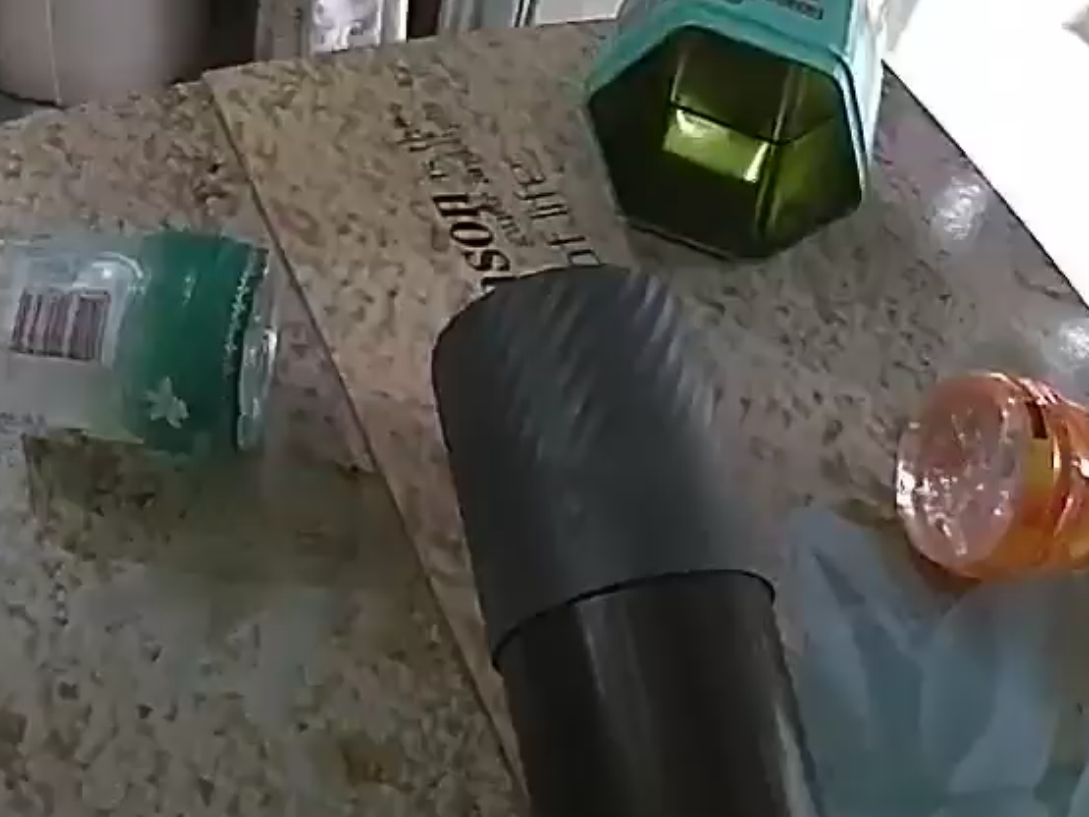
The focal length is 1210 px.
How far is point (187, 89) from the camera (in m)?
0.45
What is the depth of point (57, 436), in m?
0.36
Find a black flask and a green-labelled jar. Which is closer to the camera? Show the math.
Black flask: at (615, 609), depth ≈ 27.7 cm
Green-labelled jar: at (146, 336), depth ≈ 31.2 cm
Compare the depths: 27.7 < 31.2
Closer: black flask
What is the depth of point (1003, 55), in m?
1.93
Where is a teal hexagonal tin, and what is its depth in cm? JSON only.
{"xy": [728, 103], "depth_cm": 37.4}
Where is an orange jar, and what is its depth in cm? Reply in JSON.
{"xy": [1017, 474], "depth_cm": 32.5}
